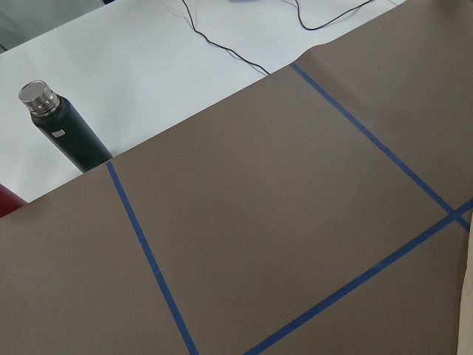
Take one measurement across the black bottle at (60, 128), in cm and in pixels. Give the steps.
Actual span ≈ 6.6 cm
Opposite edges: (50, 139), (77, 112)
Span in the image = √((77 − 50)² + (139 − 112)²) = 38 px
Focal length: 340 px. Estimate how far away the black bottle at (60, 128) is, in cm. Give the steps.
Distance = focal length × actual span ÷ span in the image = 340 × 6.6 ÷ 38 = 59.1 cm
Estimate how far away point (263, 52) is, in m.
0.873
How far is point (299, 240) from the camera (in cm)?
49.7
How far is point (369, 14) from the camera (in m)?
0.892
